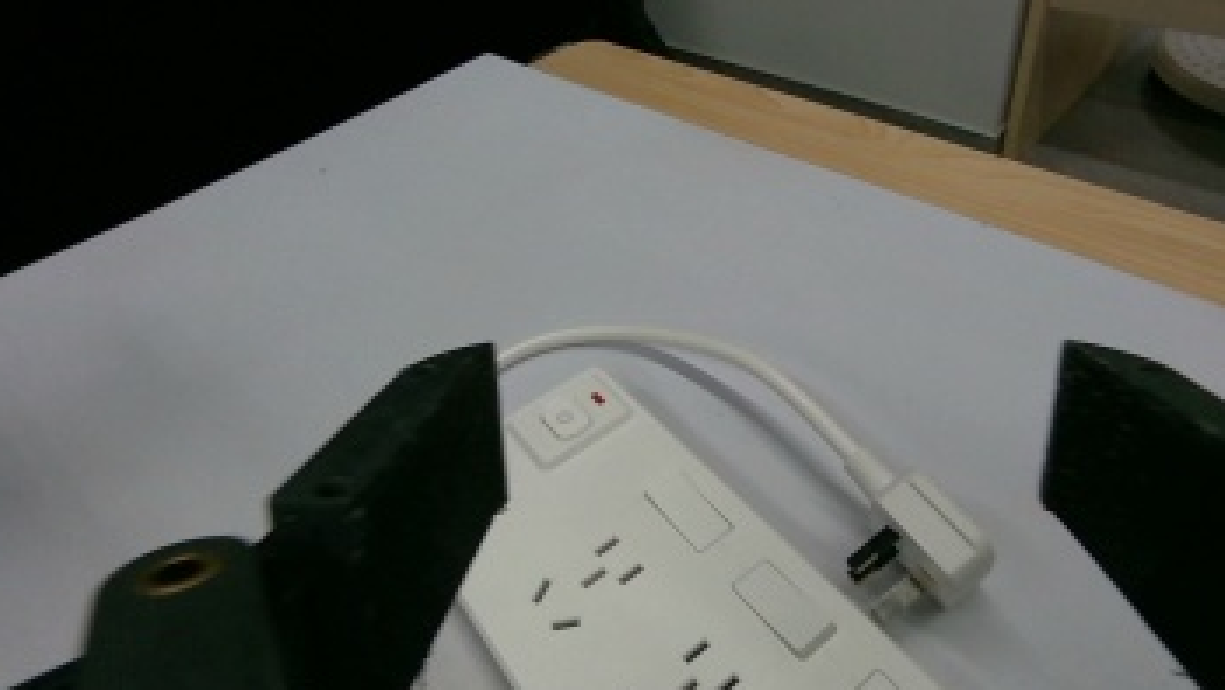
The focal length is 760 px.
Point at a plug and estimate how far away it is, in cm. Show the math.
Location: (929, 537)
Opposite edges: (878, 522), (957, 601)
Apparent span = √((957 − 878)² + (601 − 522)²) = 112 px
Actual span ≈ 3.1 cm
Depth = focal length × actual span / apparent span = 760 × 3.1 / 112 = 21.0 cm
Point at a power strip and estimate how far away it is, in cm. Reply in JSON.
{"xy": [677, 642], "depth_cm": 20.9}
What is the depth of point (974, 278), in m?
0.35
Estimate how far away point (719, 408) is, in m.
0.30
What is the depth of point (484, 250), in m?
0.40
